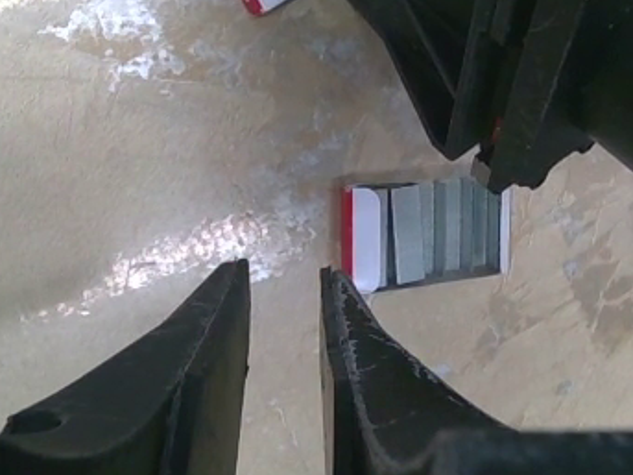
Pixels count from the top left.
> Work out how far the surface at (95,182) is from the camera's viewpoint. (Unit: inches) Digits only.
8.7
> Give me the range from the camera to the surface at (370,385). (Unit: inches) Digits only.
3.4
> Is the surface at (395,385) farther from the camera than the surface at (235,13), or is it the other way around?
surface at (235,13)
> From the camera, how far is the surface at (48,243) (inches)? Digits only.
8.6
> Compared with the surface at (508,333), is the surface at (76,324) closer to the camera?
Yes.
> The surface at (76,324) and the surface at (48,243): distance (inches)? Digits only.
1.1
